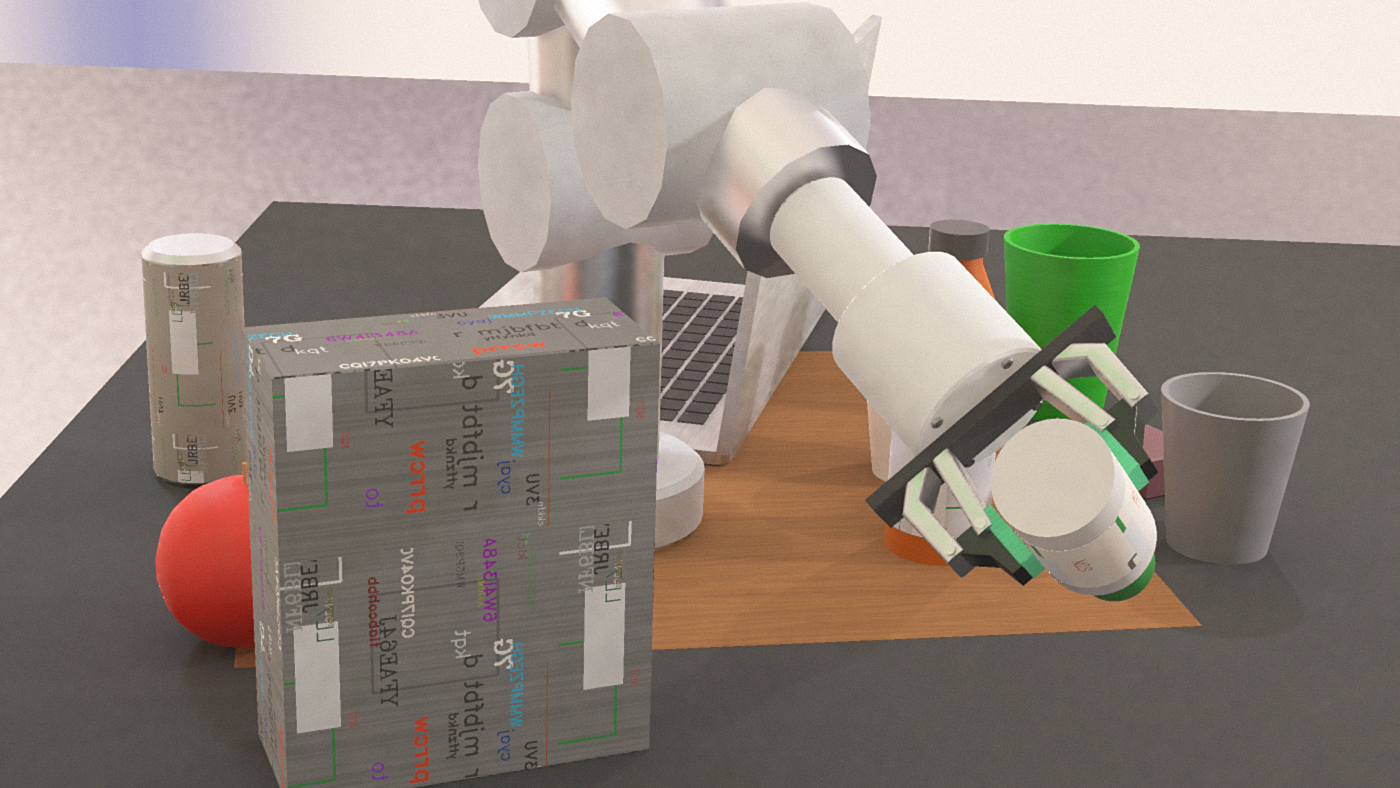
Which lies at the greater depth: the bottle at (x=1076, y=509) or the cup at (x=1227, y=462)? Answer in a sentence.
The cup lies farther out.
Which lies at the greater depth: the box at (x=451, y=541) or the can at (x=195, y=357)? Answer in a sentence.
The can lies farther out.
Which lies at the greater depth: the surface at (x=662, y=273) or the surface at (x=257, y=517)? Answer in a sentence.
The surface at (x=662, y=273) lies farther out.
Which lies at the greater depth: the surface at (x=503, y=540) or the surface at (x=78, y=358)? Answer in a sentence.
The surface at (x=78, y=358) lies farther out.
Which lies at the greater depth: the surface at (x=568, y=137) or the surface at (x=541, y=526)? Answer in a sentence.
The surface at (x=568, y=137) lies farther out.
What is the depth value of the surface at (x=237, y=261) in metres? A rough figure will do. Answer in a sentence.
It's 1.14 m away.
